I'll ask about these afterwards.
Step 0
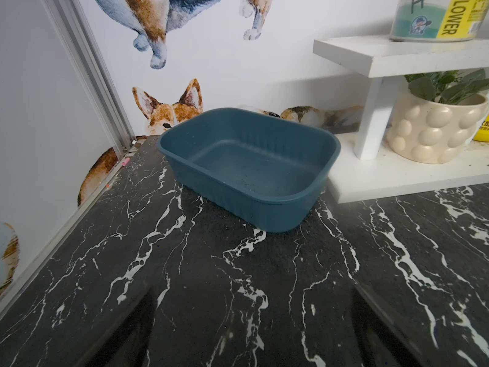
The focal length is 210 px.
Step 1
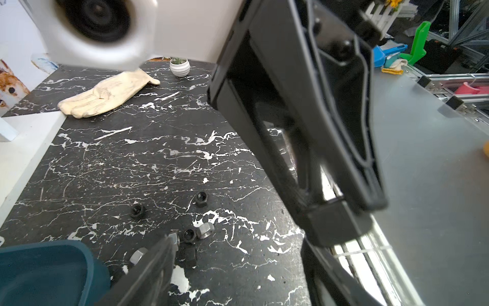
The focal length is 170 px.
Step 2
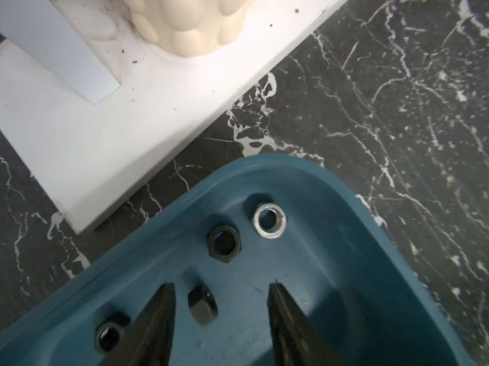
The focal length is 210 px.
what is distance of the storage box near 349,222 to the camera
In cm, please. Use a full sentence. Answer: The camera depth at the storage box near 349,222 is 11.0 centimetres.
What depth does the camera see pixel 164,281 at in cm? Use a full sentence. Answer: The depth of pixel 164,281 is 14.8 centimetres.
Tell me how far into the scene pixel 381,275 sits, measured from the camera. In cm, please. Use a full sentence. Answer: Pixel 381,275 sits 11.5 centimetres from the camera.
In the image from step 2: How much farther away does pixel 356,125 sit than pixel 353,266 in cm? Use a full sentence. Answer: Pixel 356,125 is more remote from the camera than pixel 353,266 by 4.2 centimetres.
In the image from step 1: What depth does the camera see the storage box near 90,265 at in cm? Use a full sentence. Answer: From where the picture was taken, the storage box near 90,265 is about 18.9 centimetres away.
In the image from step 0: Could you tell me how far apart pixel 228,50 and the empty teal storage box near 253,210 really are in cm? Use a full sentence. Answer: The actual distance between pixel 228,50 and the empty teal storage box near 253,210 is close to 30.3 centimetres.
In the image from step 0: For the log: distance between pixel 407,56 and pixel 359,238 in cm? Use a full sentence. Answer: Going straight from pixel 407,56 to pixel 359,238 covers 17.3 centimetres.
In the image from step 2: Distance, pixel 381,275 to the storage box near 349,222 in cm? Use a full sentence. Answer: A straight line from pixel 381,275 to the storage box near 349,222 would be 3.2 centimetres long.
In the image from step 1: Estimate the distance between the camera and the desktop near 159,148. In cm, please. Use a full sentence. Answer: The distance between the lens and the desktop near 159,148 is 37.5 centimetres.
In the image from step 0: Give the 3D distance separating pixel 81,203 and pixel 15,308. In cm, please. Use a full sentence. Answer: The Euclidean distance from pixel 81,203 to pixel 15,308 measures 18.4 centimetres.
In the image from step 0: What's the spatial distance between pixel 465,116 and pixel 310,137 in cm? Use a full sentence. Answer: The straight-line distance between pixel 465,116 and pixel 310,137 is 18.9 centimetres.
